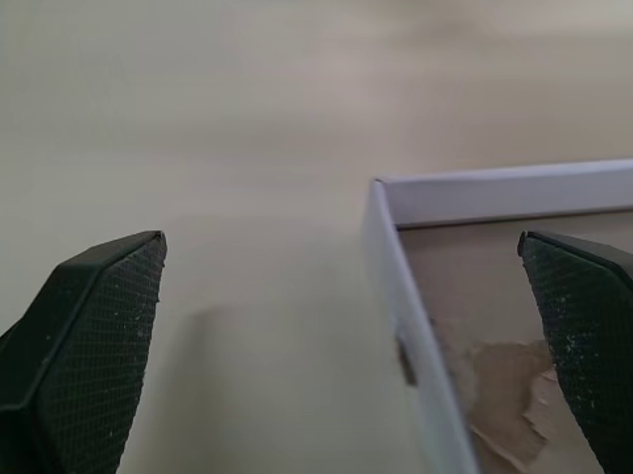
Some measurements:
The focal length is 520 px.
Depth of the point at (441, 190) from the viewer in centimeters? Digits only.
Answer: 12.8
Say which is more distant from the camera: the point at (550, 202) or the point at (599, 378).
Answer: point at (550, 202)
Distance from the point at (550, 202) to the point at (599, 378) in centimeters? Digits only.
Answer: 7.5
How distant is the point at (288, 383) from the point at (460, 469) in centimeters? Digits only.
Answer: 3.9
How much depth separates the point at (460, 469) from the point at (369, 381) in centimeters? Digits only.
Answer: 2.4
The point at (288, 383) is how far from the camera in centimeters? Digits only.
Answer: 11.6
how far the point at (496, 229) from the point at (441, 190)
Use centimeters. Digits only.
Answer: 2.5
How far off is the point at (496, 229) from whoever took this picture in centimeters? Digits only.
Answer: 14.2
